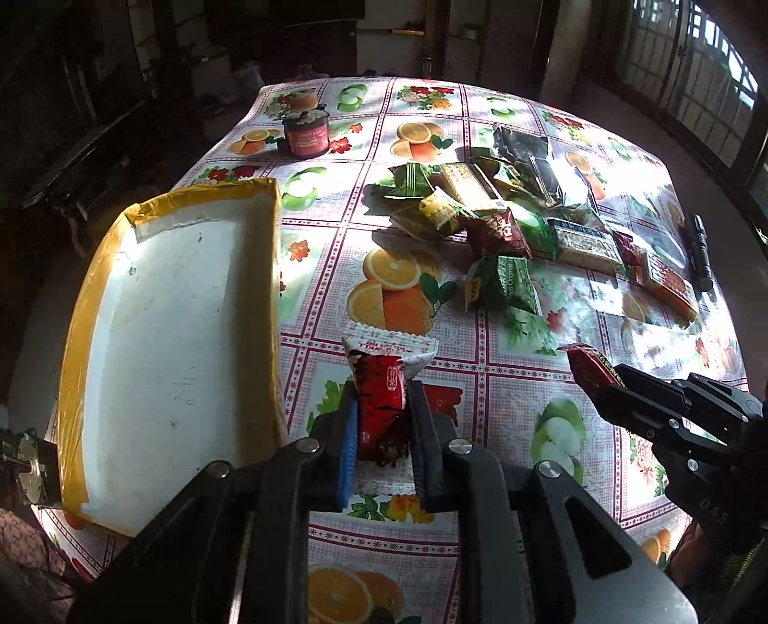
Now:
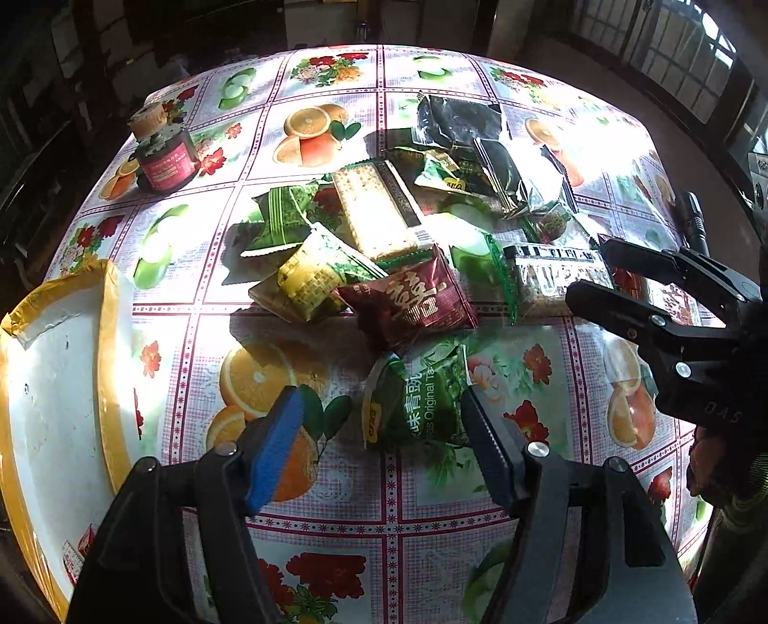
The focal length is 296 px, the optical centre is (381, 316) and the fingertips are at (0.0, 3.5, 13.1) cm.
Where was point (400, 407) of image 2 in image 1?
[494, 276]
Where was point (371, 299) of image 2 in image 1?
[475, 223]
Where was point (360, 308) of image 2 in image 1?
[468, 228]
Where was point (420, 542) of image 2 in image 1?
[501, 382]
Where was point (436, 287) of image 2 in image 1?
[510, 224]
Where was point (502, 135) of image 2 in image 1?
[548, 157]
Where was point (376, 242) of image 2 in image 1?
[472, 203]
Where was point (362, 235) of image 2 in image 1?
[463, 199]
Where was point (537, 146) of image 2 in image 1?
[572, 167]
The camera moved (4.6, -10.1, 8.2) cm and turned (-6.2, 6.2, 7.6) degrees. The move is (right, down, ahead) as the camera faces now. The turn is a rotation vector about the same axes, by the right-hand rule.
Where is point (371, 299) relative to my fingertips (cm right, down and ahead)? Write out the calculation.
Same point in image 1: (475, 223)
Lens distortion: too large to triangulate
Depth ≈ 14.1 cm
Right of the camera = (x − centre x) × depth ÷ focal length = (371 − 381) × 14.1 ÷ 296 = -0.5 cm
Down from the camera = (y − centre y) × depth ÷ focal length = (299 − 316) × 14.1 ÷ 296 = -0.8 cm
Offset = (right, down, depth) − fingertips = (-0.5, -0.8, 14.1) − (0.0, 3.5, 13.1) = (-0.5, -4.3, 1.0) cm
Between the fingers? no
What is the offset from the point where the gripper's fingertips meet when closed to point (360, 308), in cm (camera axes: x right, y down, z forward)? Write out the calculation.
Same point in image 1: (468, 228)
Lens distortion: too large to triangulate
Depth ≈ 14.2 cm
Right of the camera = (x − centre x) × depth ÷ focal length = (360 − 381) × 14.2 ÷ 296 = -1.0 cm
Down from the camera = (y − centre y) × depth ÷ focal length = (308 − 316) × 14.2 ÷ 296 = -0.4 cm
Offset = (right, down, depth) − fingertips = (-1.0, -0.4, 14.2) − (0.0, 3.5, 13.1) = (-1.0, -3.9, 1.1) cm
Between the fingers? no
